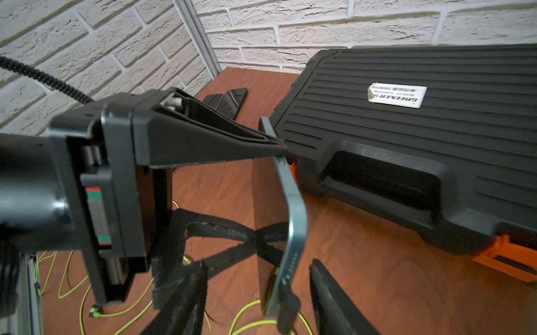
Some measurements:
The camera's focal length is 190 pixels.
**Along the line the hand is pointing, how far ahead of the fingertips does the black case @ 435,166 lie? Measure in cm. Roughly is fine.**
11cm

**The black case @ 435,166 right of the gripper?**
yes

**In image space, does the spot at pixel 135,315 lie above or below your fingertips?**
below

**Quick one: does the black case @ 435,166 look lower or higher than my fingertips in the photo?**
higher

